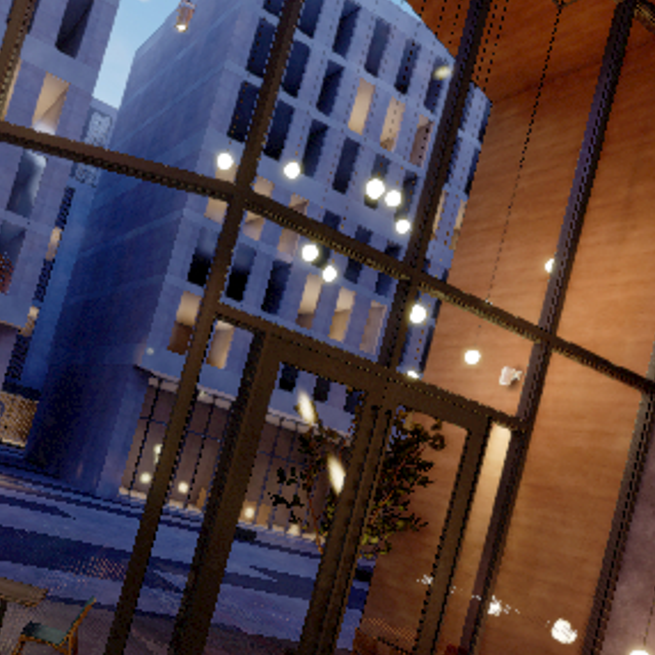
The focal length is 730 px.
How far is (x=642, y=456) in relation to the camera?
9.45 meters

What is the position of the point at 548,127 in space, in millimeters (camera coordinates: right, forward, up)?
(3247, 12701, 3012)

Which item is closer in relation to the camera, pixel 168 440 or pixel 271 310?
pixel 168 440

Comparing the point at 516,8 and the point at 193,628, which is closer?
the point at 193,628

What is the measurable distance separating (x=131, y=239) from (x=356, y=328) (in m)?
12.2

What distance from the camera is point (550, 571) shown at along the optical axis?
9.80 meters

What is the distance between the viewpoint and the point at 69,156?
6.17m

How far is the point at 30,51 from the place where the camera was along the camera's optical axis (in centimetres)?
2849

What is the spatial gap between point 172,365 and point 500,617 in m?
23.4

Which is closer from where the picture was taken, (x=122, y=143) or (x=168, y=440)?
(x=168, y=440)

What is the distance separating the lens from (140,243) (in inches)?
1398

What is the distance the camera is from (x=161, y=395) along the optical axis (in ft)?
130

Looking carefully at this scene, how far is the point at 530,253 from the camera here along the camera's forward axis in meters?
12.0

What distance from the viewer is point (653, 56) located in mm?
11622

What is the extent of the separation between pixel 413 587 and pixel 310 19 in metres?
34.9

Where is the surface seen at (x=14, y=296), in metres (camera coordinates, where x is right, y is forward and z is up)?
(-12.45, 27.56, 1.23)

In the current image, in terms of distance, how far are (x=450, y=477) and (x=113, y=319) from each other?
2700 cm

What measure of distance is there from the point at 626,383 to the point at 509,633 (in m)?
3.53

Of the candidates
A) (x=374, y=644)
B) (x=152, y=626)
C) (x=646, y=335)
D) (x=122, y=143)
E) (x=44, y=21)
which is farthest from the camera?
(x=122, y=143)

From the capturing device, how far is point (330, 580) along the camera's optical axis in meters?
6.75

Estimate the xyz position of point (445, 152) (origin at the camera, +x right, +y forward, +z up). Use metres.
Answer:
(1.04, 7.68, 1.64)

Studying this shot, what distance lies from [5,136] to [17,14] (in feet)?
3.48

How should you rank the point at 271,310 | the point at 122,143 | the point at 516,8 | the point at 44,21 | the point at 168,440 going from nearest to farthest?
the point at 168,440 → the point at 516,8 → the point at 44,21 → the point at 271,310 → the point at 122,143
